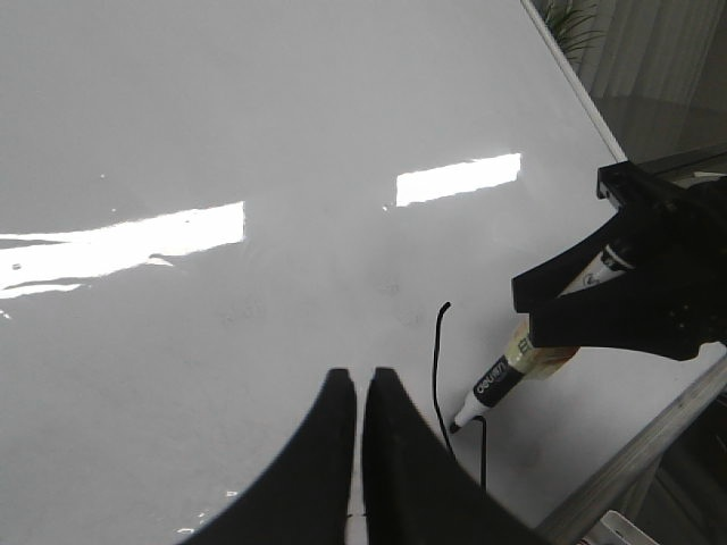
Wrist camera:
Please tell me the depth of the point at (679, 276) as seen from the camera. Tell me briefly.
Estimated at 23.4 cm.
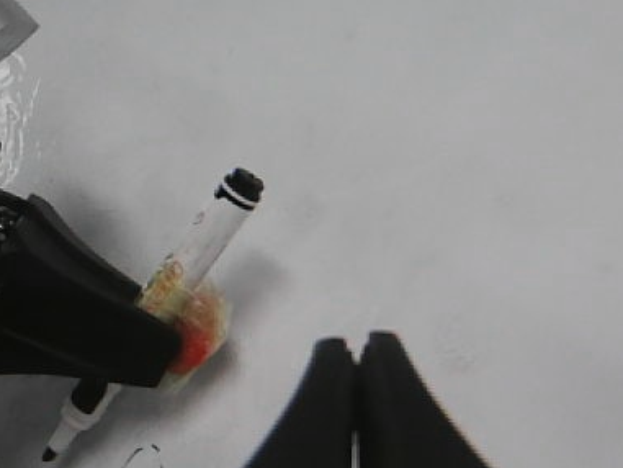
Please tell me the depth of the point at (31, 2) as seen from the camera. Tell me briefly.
Estimated at 51.9 cm.
